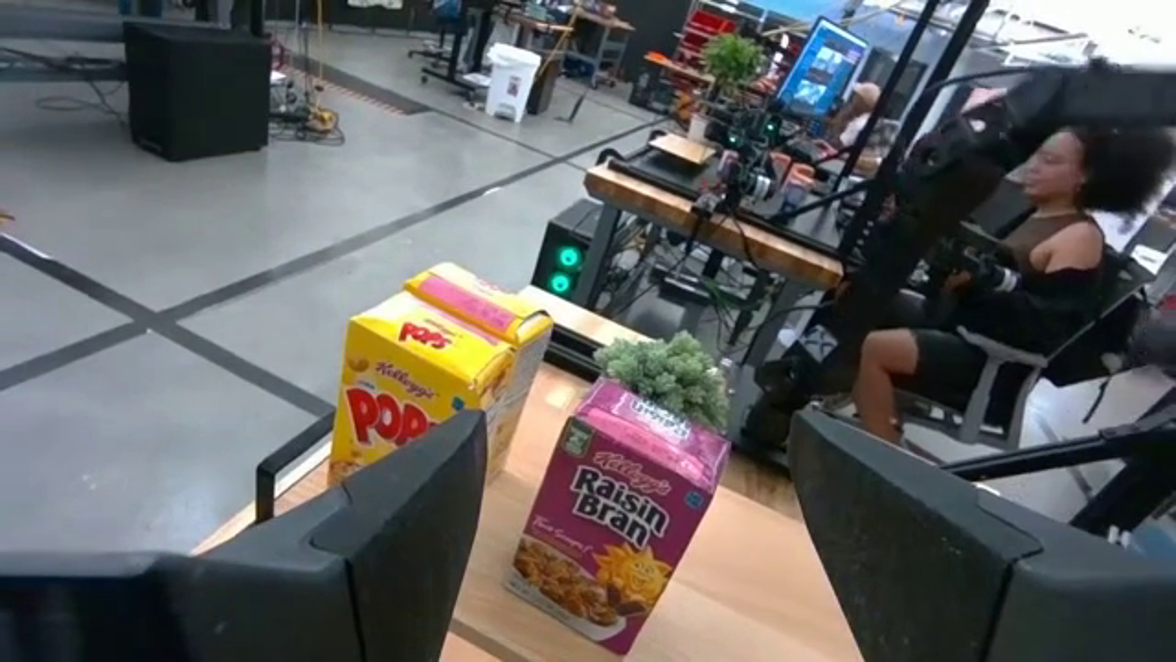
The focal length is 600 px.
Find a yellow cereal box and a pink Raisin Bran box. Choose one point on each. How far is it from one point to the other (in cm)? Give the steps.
Yellow cereal box: pixel (427, 365), depth ≈ 26.9 cm
Pink Raisin Bran box: pixel (634, 469), depth ≈ 26.0 cm
Offset in the image plane ≈ 10.4 cm
Depth offset = 26.9 − 26.0 = 0.9 cm
Total distance = √(offset in the image plane² + depth offset²) = √(10.4² + 0.9²) = 10.4 cm
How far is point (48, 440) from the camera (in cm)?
139.3
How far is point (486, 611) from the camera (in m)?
0.30
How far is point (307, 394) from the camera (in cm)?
177.3
